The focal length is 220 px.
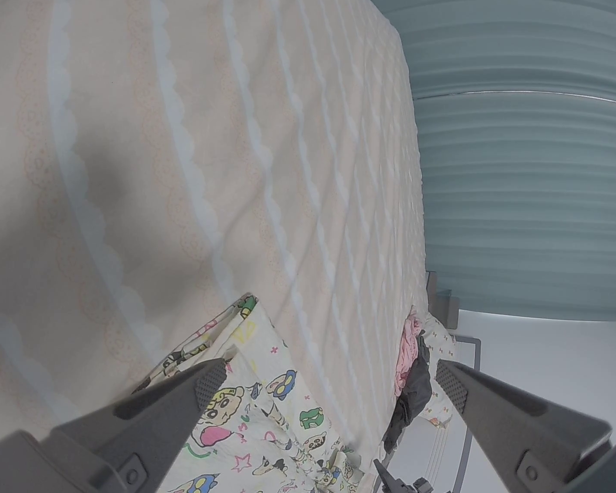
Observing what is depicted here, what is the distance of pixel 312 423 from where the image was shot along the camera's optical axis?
0.947ft

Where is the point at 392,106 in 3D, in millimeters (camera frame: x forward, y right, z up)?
(586, 247, 428)

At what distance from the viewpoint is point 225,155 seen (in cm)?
18.0

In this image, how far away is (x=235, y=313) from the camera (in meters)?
0.190

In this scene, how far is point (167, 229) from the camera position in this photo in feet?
0.476

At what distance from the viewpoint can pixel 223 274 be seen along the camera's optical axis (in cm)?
18.5

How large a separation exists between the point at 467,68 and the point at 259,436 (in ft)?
4.949

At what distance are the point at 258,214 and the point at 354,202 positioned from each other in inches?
8.68

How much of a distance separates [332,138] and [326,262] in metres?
0.186

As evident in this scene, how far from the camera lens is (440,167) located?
3.832 ft

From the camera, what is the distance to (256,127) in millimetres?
204

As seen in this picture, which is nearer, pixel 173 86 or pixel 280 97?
pixel 173 86

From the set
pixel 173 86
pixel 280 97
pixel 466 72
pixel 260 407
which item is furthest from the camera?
pixel 466 72

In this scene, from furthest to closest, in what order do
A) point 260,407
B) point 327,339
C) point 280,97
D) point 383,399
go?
point 383,399 → point 327,339 → point 280,97 → point 260,407

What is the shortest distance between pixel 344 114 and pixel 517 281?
1.782m

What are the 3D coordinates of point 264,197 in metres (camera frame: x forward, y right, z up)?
(0.219, -0.043, 0.049)

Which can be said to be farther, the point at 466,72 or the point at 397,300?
the point at 466,72

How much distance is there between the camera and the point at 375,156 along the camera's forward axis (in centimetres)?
46.1

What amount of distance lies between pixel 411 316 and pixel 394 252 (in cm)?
44.1

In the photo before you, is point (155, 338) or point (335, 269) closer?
point (155, 338)

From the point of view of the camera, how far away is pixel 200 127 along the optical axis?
0.520 feet

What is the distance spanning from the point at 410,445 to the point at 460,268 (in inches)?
50.74

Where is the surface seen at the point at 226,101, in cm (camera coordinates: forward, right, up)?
(17.4, -7.3, 12.7)
